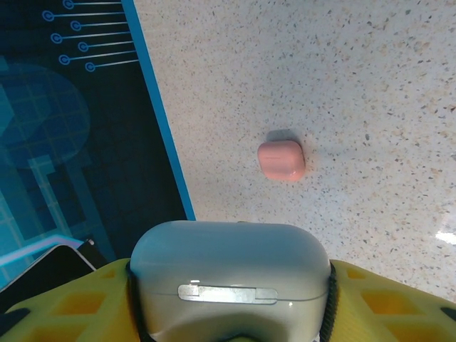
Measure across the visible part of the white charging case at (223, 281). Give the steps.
True span ≈ 5.2 cm
Opposite edges: (137, 281), (328, 281)
Apparent span = 328 - 137 = 191 px
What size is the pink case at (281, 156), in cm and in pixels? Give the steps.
True span ≈ 4.3 cm
Opposite edges: (281, 141), (281, 179)
Apparent span = 179 - 141 = 38 px
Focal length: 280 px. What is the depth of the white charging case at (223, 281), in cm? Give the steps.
Distance from the camera = focal length * true span / apparent span = 280 * 5.2 / 191 = 7.6 cm
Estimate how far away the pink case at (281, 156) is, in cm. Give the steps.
Distance from the camera = focal length * true span / apparent span = 280 * 4.3 / 38 = 31.7 cm
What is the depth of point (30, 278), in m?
0.116
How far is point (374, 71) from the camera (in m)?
0.212
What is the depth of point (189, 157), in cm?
52.1
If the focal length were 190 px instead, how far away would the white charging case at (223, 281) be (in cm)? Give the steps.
Distance from the camera = focal length * true span / apparent span = 190 * 5.2 / 191 = 5.2 cm
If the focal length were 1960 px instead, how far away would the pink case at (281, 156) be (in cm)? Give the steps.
Distance from the camera = focal length * true span / apparent span = 1960 * 4.3 / 38 = 221.8 cm
